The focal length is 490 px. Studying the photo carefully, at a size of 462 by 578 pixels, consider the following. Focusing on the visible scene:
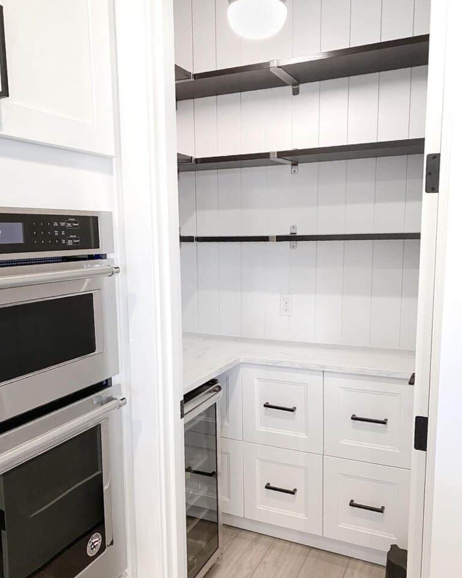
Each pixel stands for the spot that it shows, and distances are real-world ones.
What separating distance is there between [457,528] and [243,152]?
6.68 feet

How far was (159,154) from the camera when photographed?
4.19 feet

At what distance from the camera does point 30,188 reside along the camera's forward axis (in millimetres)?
1055

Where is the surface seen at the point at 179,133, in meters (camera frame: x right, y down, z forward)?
(-0.29, -0.88, 2.75)

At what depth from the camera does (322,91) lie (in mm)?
2389

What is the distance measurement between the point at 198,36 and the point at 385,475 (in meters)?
2.37

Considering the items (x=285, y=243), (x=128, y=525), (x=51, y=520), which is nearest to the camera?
(x=51, y=520)

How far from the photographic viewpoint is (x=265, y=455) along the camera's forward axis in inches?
93.8

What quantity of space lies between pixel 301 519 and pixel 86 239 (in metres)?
1.82

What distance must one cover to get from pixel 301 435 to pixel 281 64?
5.48 ft

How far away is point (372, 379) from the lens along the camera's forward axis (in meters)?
2.14

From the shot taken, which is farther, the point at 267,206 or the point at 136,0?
the point at 267,206

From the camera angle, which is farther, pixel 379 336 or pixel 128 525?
pixel 379 336

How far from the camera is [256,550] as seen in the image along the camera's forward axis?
236 centimetres

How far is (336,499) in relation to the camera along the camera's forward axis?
89.0 inches

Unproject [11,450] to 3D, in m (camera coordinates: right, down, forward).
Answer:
(-0.44, 0.32, 0.98)

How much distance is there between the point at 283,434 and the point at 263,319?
639mm

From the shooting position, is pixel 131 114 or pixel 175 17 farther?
pixel 175 17

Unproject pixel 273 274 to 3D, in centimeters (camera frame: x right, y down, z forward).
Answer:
(23, -8, 264)

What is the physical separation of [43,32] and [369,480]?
2.08 m

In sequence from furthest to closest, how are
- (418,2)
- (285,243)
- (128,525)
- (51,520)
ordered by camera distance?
(285,243) → (418,2) → (128,525) → (51,520)

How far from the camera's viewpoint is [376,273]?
2415mm

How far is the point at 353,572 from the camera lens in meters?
2.20
